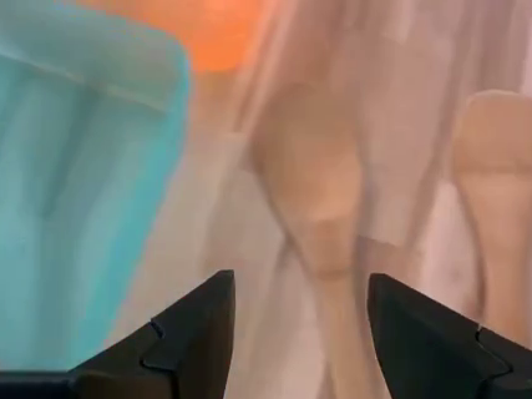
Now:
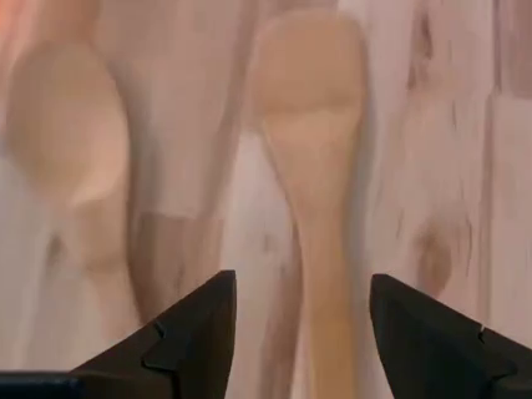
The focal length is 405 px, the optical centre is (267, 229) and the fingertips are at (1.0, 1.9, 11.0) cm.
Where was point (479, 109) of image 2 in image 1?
out of view
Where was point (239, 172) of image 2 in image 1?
[437, 214]
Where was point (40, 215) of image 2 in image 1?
[277, 225]
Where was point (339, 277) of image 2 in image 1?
[516, 314]
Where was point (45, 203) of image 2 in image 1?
[285, 217]
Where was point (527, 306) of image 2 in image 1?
out of view
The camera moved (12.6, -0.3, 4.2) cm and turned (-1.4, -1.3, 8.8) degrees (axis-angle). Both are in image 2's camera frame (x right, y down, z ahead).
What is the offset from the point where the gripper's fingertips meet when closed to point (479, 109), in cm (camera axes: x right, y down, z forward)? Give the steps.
Match in image 1: out of view, so can't triangulate
Depth ≈ 21.9 cm
Right of the camera = (x - centre x) · depth / focal length = (479 - 267) · 21.9 / 405 = 11.5 cm
Down from the camera = (y - centre y) · depth / focal length = (109 - 229) · 21.9 / 405 = -6.5 cm
Offset = (right, down, depth) - fingertips = (11.5, -6.5, 21.9) - (1.0, 1.9, 11.0) = (10.5, -8.4, 10.9) cm
Is that point where the fingertips would close? no
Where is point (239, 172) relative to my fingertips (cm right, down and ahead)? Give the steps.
Match in image 1: (437, 214)
Lens distortion: small
Without the rotation = (437, 214) rotated by (1.4, 1.3, -8.8) degrees = (443, 177)
Shift in x = 443 - 239 = 204 px
Pixels from centre = 443 - 267 = 176 px
Depth = (focal length · move right - pixels from centre · move ahead) / shift = (405 · 12.6 - 176 · 4.2) / 204 = (5103 - 739.2) / 204 = 4363.8 / 204 = 21.4 cm
Right of the camera = (x - centre x) · depth / focal length = (239 - 267) · 21.4 / 405 = -1.5 cm
Down from the camera = (y - centre y) · depth / focal length = (172 - 229) · 21.4 / 405 = -3.0 cm
Offset = (right, down, depth) - fingertips = (-1.5, -3.0, 21.4) - (1.0, 1.9, 11.0) = (-2.5, -4.9, 10.4) cm
Is that point where the fingertips would close? no
